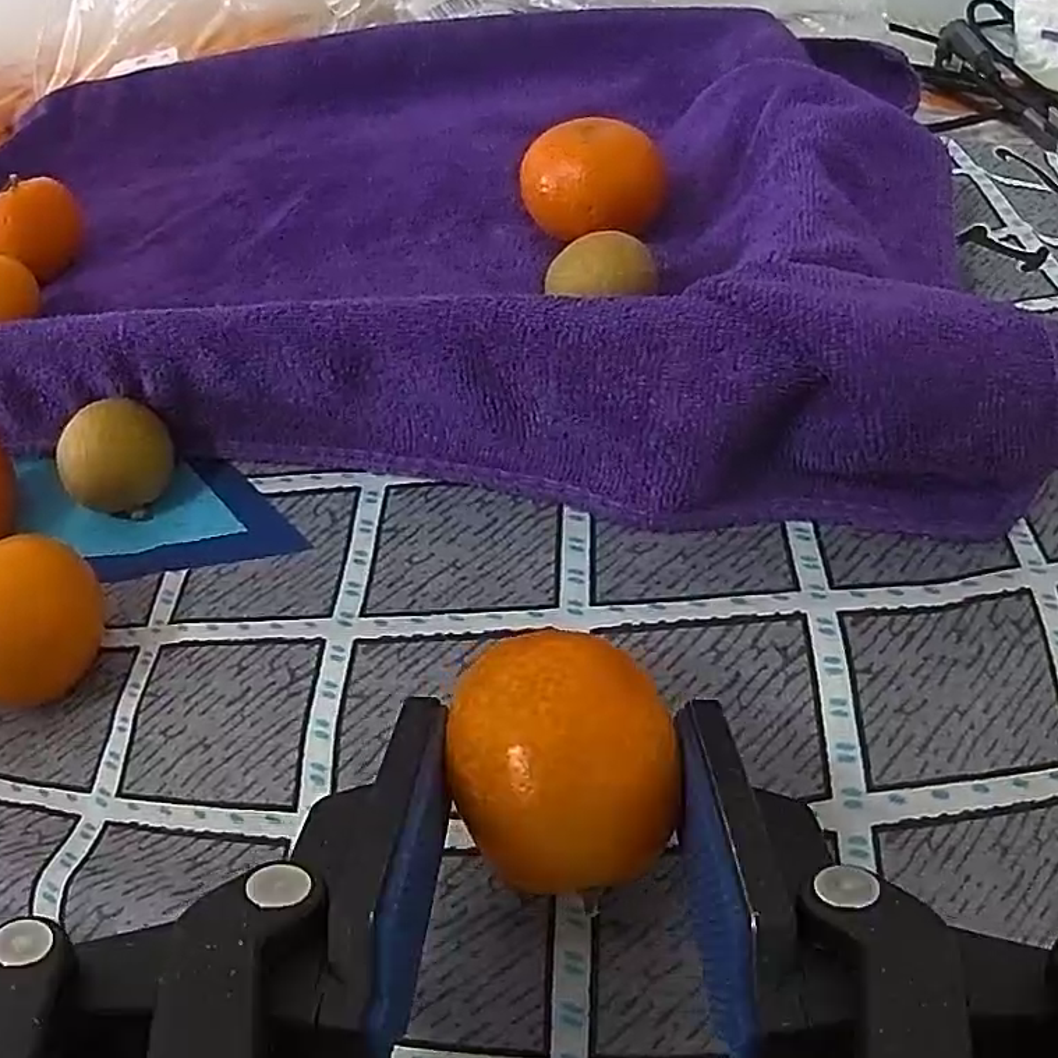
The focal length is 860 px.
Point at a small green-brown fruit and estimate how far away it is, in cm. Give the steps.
Position in the image: (602, 265)
Opposite edges: (549, 267), (656, 262)
Size in the image = √((656 − 549)² + (267 − 262)²) = 107 px
Actual size ≈ 2.4 cm
Depth = focal length × actual size ÷ size in the image = 860 × 2.4 ÷ 107 = 19.3 cm
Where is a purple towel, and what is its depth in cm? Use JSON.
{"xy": [407, 339], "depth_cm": 15.9}
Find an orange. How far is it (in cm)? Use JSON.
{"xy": [591, 174], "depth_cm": 20.9}
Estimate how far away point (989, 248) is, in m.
0.209
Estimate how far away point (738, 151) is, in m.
0.223
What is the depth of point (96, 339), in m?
0.170
